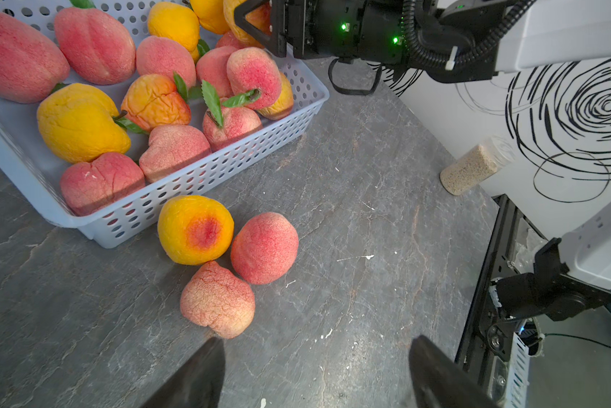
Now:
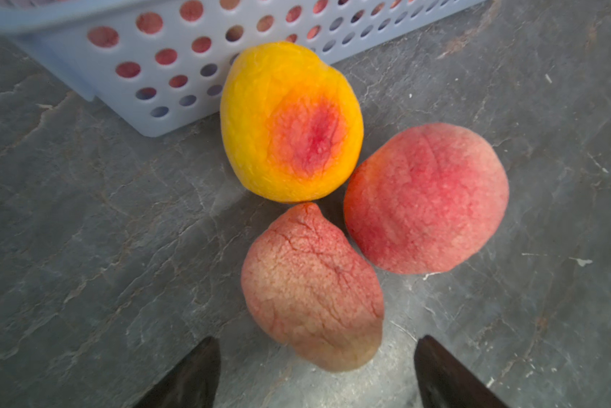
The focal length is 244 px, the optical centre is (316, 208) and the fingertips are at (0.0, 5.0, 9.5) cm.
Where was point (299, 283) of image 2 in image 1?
[209, 294]
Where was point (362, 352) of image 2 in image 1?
[243, 316]
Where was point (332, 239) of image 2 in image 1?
[222, 273]
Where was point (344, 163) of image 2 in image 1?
[223, 239]
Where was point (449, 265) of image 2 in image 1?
[279, 271]
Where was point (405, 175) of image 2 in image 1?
[249, 239]
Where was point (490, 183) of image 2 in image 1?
[283, 234]
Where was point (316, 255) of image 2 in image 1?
[215, 281]
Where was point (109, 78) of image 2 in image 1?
[103, 227]
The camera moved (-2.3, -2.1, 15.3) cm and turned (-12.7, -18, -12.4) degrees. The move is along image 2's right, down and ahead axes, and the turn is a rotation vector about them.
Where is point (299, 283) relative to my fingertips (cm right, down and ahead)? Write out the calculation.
In image 1: (209, 294)
Lens distortion: small, but non-square pixels can throw off triangulation
Estimated depth: about 9.1 cm
Right of the camera: about -0.6 cm
Down from the camera: about 2.6 cm
Offset = (right, down, depth) - fingertips = (-0.6, 2.6, 9.1) - (0.0, 5.0, 9.5) = (-0.6, -2.4, -0.4) cm
Between the fingers? no
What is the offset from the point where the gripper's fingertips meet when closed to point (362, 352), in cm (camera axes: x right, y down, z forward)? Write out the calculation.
In image 1: (243, 316)
Lens distortion: small
Without the rotation = (243, 316) rotated by (12.7, 18, 12.4) degrees = (310, 245)
Disparity in y = 245 - 352 = -107 px
Pixels from centre = 245 - 208 = 37 px
Depth = (focal length * move down - pixels from centre * move ahead) / disparity = (244 * (-2.1) - 37 * 15.3) / (-107) = (-512.4 - 566.1) / (-107) = -1078.5 / (-107) = 10.1 cm
Right of the camera: about 1.9 cm
Down from the camera: about 5.6 cm
Offset = (right, down, depth) - fingertips = (1.9, 5.6, 10.1) - (0.0, 5.0, 9.5) = (1.9, 0.6, 0.6) cm
Between the fingers? yes
